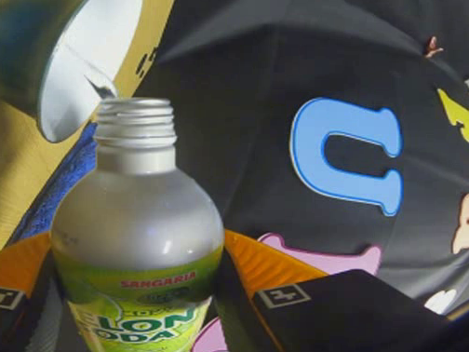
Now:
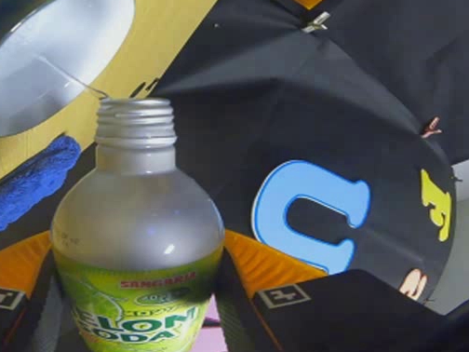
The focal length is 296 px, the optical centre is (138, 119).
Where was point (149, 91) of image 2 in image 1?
[151, 62]
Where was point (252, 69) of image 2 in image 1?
[243, 20]
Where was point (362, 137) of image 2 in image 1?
[366, 63]
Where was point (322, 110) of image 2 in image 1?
[321, 45]
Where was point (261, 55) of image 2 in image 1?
[247, 5]
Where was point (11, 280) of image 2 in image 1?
on the gripper
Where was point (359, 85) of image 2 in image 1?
[349, 14]
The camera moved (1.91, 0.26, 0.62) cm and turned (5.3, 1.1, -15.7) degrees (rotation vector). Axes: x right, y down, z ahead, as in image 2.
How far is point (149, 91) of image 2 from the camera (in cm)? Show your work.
In image 1: (151, 62)
Lens distortion: too large to triangulate
Estimated depth ≈ 61.7 cm
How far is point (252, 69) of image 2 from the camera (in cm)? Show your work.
In image 1: (243, 20)
Lens distortion: too large to triangulate
Estimated depth ≈ 58.9 cm
